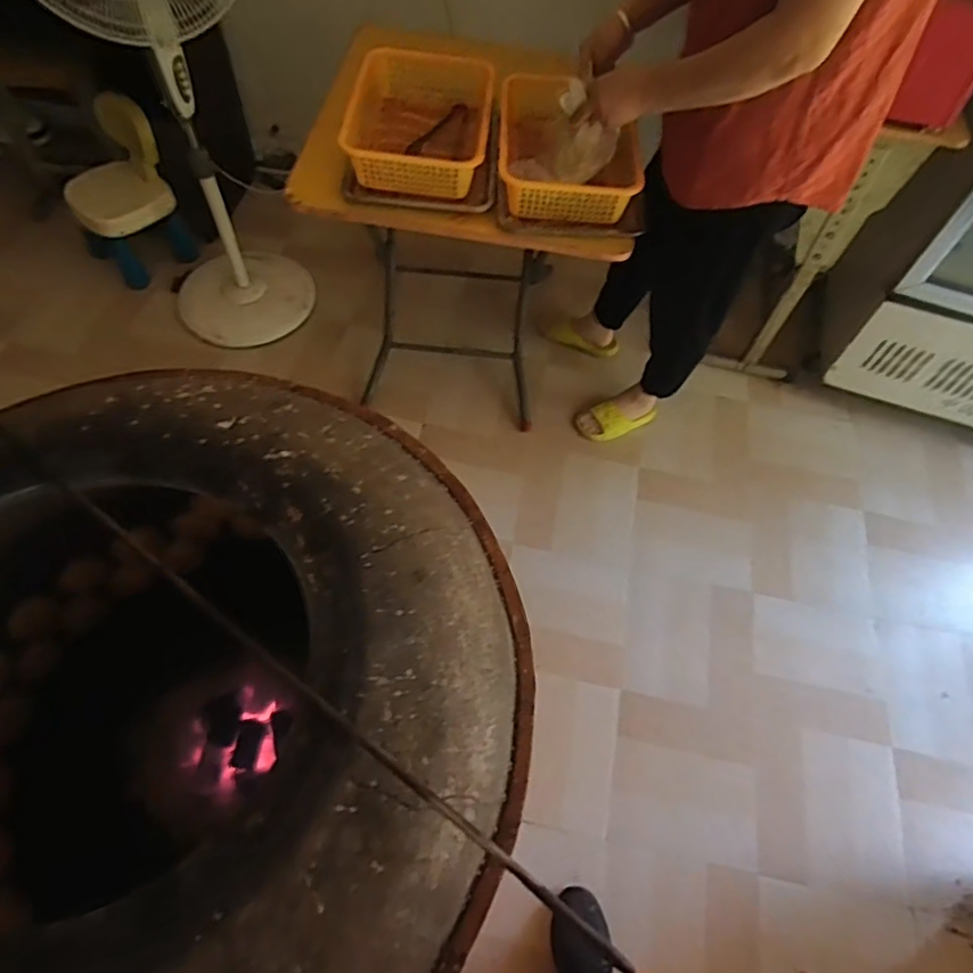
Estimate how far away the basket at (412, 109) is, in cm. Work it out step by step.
Edges: (344, 113), (489, 134)
Real size ≈ 29.3 cm
Size in the image = sqrt((489 - 344)^2 + (134 - 113)^2) = 147 px
Focal length ≈ 640 px
Distance = focal length * real size / size in the image = 640 * 29.3 / 147 = 127.6 cm
